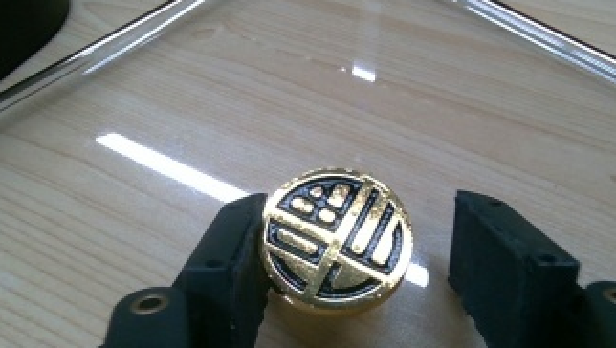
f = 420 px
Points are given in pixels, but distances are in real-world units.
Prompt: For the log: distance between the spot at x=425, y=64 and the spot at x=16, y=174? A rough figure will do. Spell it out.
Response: one hundred forty-seven millimetres

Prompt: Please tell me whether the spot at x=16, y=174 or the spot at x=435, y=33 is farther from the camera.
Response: the spot at x=435, y=33

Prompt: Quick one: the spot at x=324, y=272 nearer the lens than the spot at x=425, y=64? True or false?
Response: true

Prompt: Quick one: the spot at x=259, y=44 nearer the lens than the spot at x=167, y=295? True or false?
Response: false

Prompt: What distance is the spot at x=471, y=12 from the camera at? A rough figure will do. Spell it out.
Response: one hundred seventy-five millimetres

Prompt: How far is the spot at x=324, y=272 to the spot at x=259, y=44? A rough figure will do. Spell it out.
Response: one hundred eighteen millimetres

